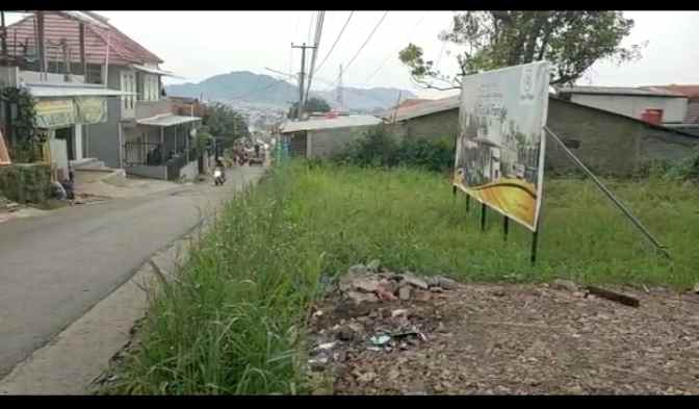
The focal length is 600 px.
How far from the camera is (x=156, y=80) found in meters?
33.4

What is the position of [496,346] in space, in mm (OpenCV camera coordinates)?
(932, 896, 3801)

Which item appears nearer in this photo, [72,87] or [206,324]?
[206,324]

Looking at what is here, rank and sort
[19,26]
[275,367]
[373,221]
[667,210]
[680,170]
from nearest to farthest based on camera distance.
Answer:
[275,367] < [373,221] < [667,210] < [680,170] < [19,26]

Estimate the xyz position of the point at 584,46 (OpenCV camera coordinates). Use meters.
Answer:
(7.15, -4.82, 18.30)

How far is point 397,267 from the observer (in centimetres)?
562

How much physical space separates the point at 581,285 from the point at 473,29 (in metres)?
16.2

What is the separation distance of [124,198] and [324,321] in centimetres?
1581

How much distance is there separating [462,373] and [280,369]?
1043 millimetres

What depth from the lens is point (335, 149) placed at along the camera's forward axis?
19.5 meters

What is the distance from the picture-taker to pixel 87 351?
405 cm

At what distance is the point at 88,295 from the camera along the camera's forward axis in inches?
218

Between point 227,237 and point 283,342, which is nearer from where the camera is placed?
point 283,342

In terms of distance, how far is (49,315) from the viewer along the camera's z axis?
483cm

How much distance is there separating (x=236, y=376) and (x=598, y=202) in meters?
8.91

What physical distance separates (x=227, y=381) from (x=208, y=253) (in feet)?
5.49

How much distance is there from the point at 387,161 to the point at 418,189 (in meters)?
6.58

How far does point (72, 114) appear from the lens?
1884 cm

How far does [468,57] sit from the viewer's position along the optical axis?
19797mm

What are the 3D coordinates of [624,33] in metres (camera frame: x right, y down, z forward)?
(8.30, -5.14, 18.09)

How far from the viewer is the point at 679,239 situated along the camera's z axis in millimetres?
7168

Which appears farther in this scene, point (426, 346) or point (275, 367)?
point (426, 346)

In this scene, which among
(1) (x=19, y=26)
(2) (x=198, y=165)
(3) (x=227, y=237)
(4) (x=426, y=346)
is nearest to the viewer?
(4) (x=426, y=346)
